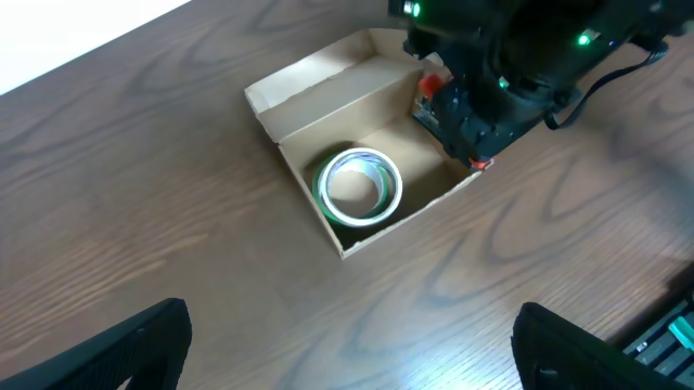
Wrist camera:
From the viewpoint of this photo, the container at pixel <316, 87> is 49.5 centimetres away.
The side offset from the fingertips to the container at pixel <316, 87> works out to 4.7 centimetres left.
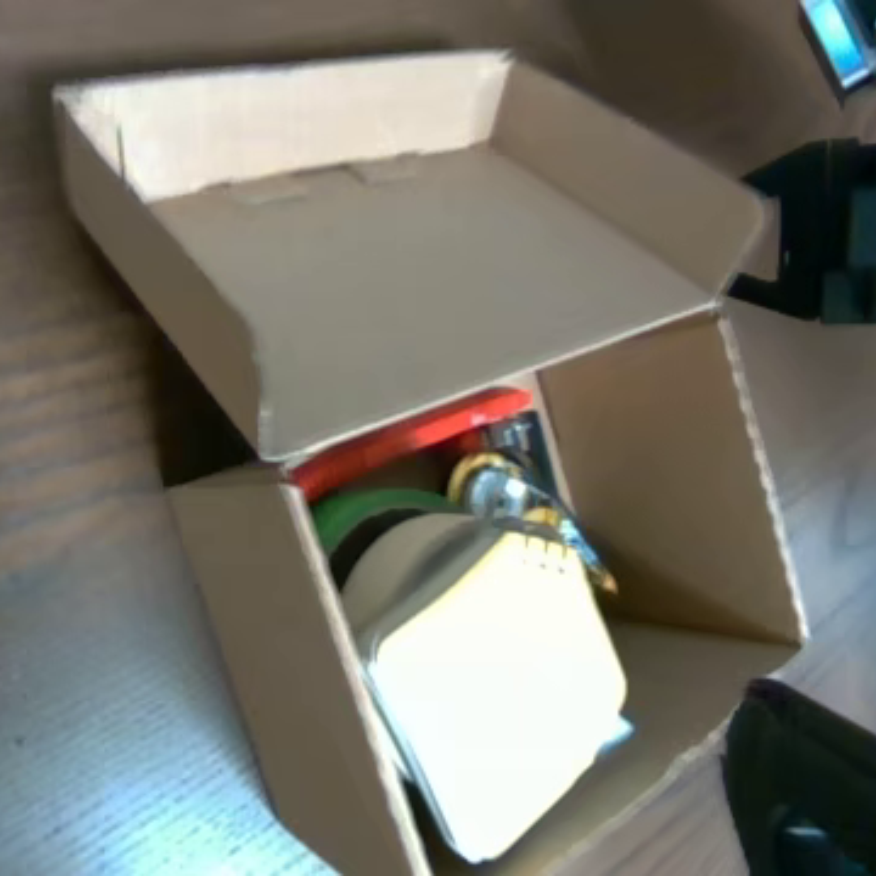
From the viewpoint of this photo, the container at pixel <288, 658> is 23.0 centimetres away.
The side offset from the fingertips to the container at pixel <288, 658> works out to 1.5 centimetres left.
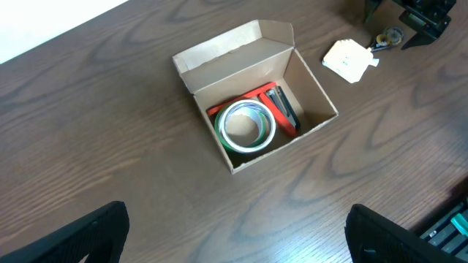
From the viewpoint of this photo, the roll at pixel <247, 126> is 47.0 centimetres away.
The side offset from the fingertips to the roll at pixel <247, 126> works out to 2.4 centimetres right.
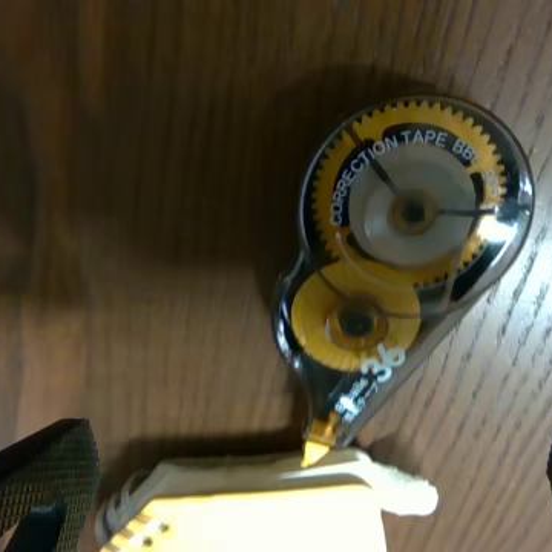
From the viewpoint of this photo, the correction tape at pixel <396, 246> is 10.5 centimetres away.
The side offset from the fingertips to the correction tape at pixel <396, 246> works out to 1.6 centimetres right.
